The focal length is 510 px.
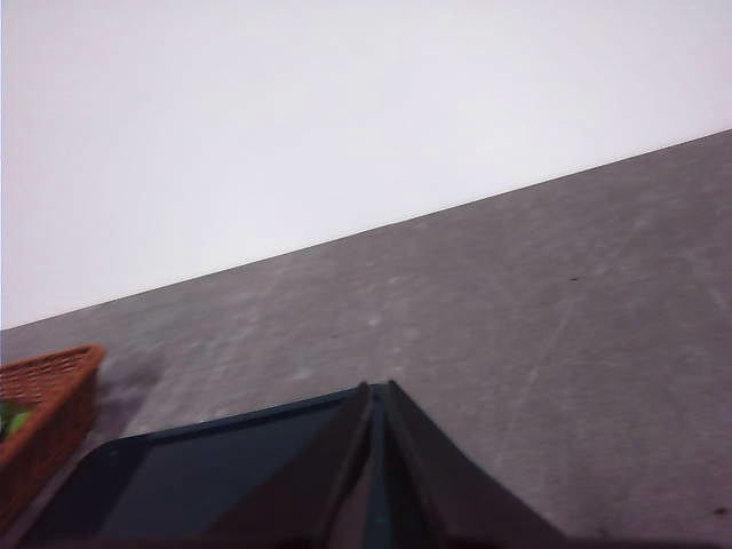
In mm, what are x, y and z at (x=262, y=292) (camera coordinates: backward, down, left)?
(-647, 24, 141)

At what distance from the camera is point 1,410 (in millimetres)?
451

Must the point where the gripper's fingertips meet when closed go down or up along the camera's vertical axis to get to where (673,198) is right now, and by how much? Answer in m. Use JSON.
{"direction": "up", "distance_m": 0.105}

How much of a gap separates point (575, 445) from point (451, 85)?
0.493 metres

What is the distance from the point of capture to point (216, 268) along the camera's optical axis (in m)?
0.781

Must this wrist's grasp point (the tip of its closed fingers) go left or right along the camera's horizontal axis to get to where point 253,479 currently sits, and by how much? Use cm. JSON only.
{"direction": "left", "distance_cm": 8.1}

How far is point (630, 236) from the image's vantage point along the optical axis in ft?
1.588

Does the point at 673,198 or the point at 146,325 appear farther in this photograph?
the point at 146,325

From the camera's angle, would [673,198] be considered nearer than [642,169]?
Yes

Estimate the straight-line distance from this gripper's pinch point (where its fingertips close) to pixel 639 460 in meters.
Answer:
0.208

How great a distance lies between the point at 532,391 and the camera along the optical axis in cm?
33.7

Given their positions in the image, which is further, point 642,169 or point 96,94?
point 96,94

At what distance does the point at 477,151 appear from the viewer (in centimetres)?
68.3

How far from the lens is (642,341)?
347mm

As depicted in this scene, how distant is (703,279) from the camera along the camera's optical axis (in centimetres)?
38.8

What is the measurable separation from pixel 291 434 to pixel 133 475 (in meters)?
0.125

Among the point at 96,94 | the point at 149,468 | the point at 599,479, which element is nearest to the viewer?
the point at 599,479

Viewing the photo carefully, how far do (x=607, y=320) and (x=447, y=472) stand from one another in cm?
34.0

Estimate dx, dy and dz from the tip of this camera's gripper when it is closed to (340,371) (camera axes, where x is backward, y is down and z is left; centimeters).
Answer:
(-30.6, 5.2, 3.0)

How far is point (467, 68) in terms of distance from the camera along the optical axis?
641mm

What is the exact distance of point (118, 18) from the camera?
64.3 cm

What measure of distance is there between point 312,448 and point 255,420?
1.097 ft

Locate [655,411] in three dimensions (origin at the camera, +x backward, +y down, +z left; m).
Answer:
(-0.291, 0.078, -0.158)

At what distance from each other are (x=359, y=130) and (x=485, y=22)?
7.83 inches

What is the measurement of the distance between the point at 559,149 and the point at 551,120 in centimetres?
3.9

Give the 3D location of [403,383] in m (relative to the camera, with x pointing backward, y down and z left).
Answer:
(-0.386, 0.083, -0.021)

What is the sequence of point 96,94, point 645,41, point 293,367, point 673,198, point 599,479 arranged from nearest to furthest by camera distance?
point 599,479
point 293,367
point 673,198
point 645,41
point 96,94
